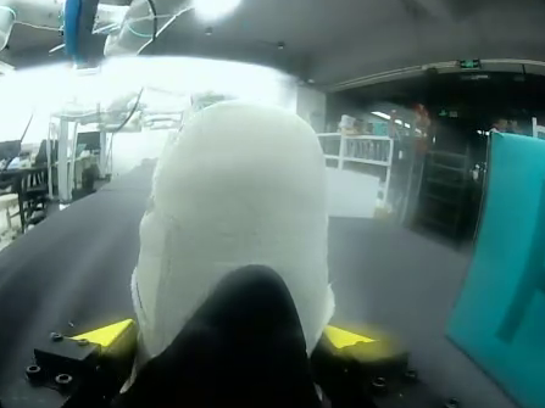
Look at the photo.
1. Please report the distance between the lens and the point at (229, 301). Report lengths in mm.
69 mm
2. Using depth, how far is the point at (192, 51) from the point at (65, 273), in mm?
4904 mm
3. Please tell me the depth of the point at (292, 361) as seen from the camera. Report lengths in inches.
2.7 in
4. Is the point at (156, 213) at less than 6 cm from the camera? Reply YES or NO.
NO
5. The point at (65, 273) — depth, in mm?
161 mm
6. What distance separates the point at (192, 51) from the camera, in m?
3.956 m
